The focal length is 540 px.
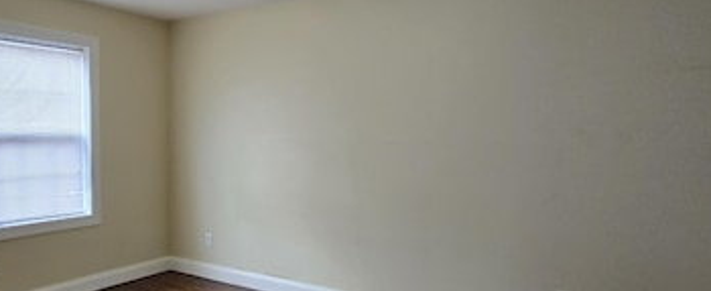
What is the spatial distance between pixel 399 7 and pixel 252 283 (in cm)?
244

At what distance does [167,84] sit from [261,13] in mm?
1187

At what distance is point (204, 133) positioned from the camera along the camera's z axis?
466 cm

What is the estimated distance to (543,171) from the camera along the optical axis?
340cm

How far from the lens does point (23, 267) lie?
3.52 metres

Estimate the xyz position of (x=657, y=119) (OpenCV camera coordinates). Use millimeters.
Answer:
(1484, -126, 3148)

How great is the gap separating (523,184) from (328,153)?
4.36 ft

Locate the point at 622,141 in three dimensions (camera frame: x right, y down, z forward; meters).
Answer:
(1.36, -0.01, 3.21)

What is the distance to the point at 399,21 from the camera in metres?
3.79

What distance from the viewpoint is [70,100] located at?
3.94m

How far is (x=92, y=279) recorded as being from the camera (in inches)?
158

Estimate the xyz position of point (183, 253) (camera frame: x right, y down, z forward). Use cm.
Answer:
(-161, 100, 481)

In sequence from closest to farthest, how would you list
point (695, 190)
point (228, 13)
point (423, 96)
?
point (695, 190)
point (423, 96)
point (228, 13)

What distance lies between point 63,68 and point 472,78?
295 centimetres

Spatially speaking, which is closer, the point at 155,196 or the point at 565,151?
the point at 565,151

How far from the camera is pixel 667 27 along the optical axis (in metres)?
3.13

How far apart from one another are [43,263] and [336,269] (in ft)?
7.22

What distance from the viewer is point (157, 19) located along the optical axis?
4652 mm

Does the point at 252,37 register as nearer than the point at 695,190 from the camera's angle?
No

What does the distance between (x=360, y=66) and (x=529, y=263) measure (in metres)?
1.66

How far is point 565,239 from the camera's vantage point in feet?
11.0

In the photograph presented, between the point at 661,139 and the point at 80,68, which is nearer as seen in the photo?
the point at 661,139

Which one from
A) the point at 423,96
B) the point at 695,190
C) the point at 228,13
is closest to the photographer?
the point at 695,190
